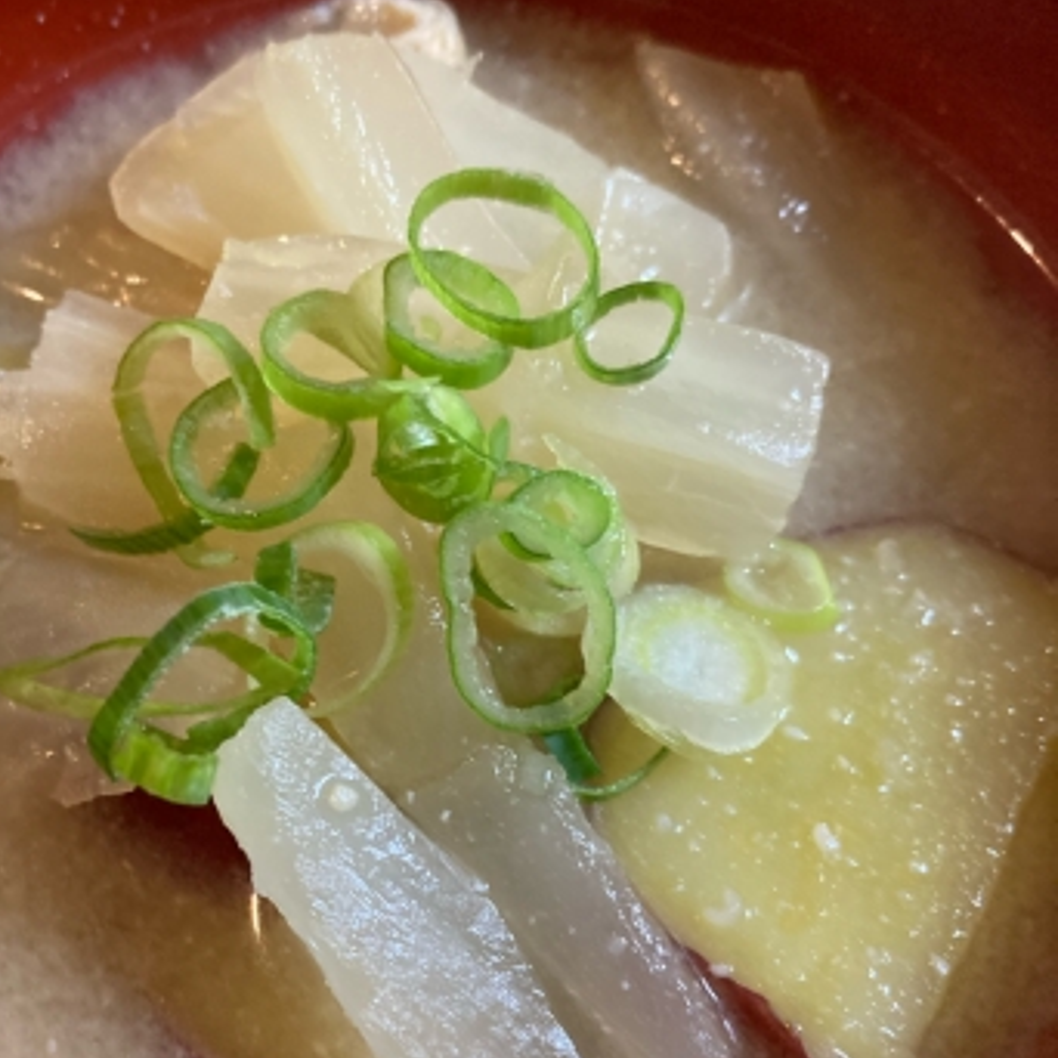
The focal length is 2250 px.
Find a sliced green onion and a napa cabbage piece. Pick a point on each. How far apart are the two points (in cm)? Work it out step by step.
Sliced green onion: at (88, 703), depth ≈ 15.5 cm
Napa cabbage piece: at (378, 165), depth ≈ 16.8 cm
Gap in the image plane ≈ 4.5 cm
Depth gap = 16.8 − 15.5 = 1.3 cm
Straight-line distance = √(gap in the image plane² + depth gap²) = √(4.5² + 1.3²) = 4.7 cm
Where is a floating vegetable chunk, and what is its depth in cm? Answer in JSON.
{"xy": [400, 948], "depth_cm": 15.1}
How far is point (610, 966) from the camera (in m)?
0.154
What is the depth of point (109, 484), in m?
0.165
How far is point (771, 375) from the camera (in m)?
0.163
